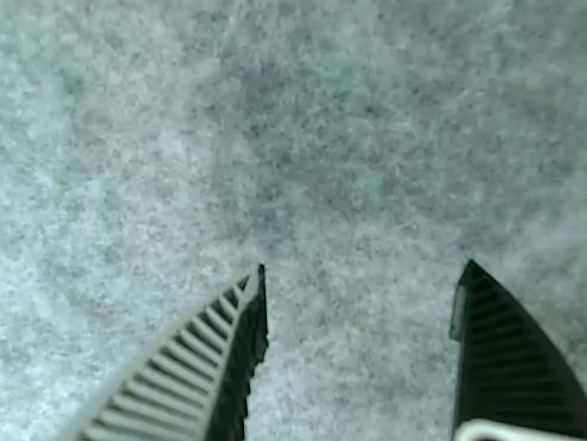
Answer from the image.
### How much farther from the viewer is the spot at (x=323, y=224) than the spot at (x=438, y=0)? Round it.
2 centimeters

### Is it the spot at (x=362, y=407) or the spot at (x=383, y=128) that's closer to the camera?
the spot at (x=383, y=128)

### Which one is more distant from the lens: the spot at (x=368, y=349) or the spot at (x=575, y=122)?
the spot at (x=368, y=349)

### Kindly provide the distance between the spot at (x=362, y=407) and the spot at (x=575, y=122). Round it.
9 centimeters

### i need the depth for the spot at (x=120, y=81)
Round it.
12 centimeters

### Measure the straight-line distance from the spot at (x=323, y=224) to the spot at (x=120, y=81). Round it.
5 centimeters

